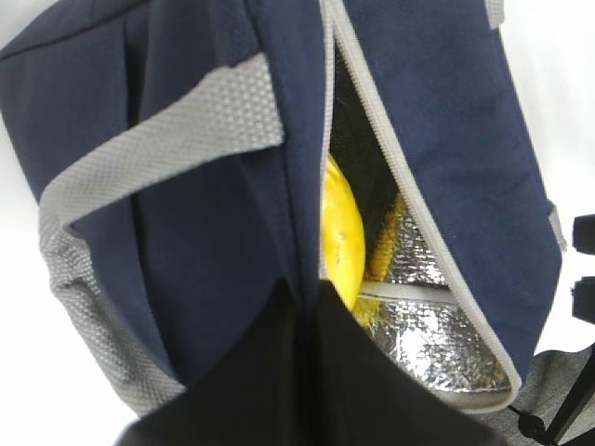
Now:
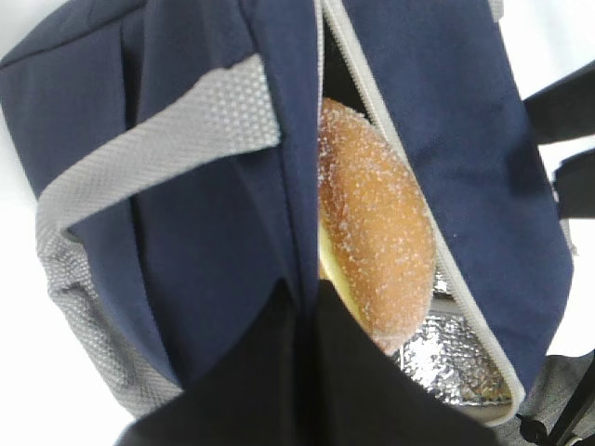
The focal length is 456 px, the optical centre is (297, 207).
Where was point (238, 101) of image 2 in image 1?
[242, 100]
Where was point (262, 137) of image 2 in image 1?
[266, 137]
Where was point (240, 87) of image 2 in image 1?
[244, 86]
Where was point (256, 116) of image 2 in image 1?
[260, 115]
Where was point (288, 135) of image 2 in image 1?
[292, 134]
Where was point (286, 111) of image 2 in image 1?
[291, 107]
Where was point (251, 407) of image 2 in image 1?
on the gripper
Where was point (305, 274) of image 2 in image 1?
moved
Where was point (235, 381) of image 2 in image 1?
on the gripper
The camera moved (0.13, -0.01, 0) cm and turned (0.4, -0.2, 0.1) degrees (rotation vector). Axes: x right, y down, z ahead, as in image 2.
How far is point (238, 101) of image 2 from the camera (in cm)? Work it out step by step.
In image 1: (242, 100)
Lens distortion: small
Corrected for the turn = (242, 100) rotated by (-0.4, 0.2, -0.1) degrees = (244, 103)
Disparity in x = 244 - 238 = 6 px, too small to triangulate
Depth ≈ 9.4 cm
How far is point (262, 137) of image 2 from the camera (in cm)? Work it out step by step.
In image 1: (266, 137)
Lens distortion: small
Corrected for the turn = (266, 137) rotated by (-0.4, 0.2, -0.1) degrees = (268, 140)
Disparity in x = 268 - 262 = 6 px, too small to triangulate
Depth ≈ 9.6 cm
